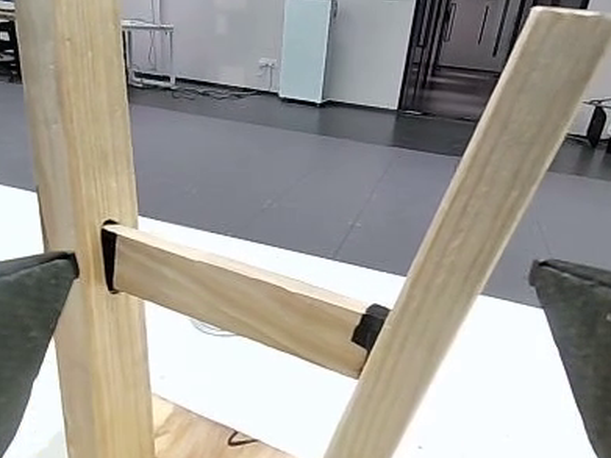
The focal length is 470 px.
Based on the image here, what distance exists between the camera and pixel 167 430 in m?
0.24

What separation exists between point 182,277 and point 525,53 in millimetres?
129

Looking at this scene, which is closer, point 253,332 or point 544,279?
point 544,279

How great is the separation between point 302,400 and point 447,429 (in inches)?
3.63

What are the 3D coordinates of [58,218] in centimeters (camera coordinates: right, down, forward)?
(-9.1, -0.4, 17.5)

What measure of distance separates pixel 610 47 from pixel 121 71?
0.541 feet

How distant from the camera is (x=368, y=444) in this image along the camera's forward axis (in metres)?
0.14

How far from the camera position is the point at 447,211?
12.0cm

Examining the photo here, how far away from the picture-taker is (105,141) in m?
0.18

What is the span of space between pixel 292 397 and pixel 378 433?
0.571ft

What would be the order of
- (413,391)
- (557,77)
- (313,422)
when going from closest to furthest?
(557,77) → (413,391) → (313,422)

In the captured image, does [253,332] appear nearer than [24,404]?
No

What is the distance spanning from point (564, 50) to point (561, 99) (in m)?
0.01

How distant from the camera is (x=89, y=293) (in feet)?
0.60

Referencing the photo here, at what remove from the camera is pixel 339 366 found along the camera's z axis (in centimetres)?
15.5

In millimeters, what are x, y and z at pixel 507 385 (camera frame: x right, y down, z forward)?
(144, 111, 335)

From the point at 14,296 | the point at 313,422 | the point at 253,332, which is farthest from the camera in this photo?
the point at 313,422

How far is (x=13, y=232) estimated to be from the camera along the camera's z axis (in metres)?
0.48

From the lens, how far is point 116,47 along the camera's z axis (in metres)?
0.19

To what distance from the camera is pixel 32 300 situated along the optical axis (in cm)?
8.1

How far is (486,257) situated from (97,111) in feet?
0.48

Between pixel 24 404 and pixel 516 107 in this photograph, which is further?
pixel 516 107

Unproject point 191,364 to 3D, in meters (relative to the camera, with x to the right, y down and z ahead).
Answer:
(-0.078, 0.093, 0.323)
